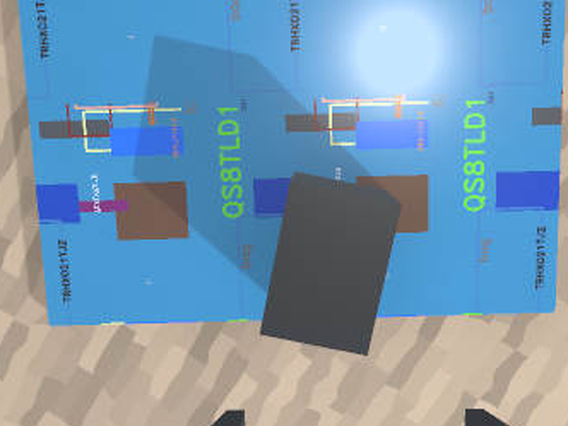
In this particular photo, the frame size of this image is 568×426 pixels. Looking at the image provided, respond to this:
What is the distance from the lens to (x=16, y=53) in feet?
0.998

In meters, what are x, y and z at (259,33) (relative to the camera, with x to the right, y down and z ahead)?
(-0.009, -0.070, 0.287)

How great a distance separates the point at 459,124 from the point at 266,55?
81mm

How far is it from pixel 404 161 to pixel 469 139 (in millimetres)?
27

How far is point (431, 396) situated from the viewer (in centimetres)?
31.3

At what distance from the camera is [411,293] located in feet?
0.970

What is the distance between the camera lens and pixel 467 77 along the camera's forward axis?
0.285m

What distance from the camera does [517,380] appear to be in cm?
31.0

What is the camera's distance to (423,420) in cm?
31.4

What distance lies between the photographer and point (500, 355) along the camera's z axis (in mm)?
309

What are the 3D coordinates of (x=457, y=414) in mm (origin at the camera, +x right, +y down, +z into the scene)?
(78, 90, 313)

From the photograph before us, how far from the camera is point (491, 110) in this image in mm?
286
